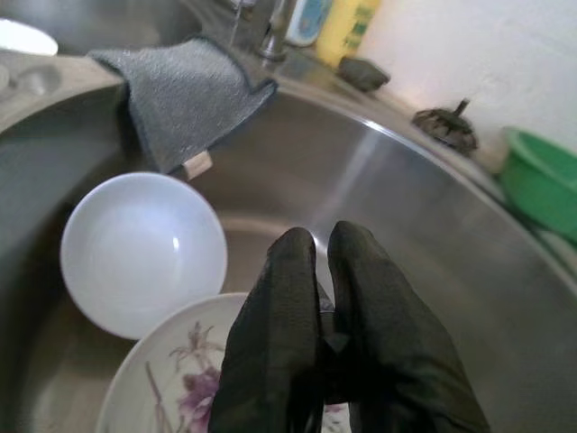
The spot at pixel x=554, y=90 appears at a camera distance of 35.6 centimetres.
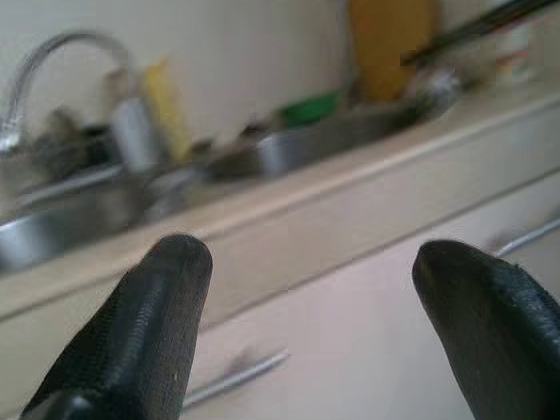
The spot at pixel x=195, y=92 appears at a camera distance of 85.1 centimetres.
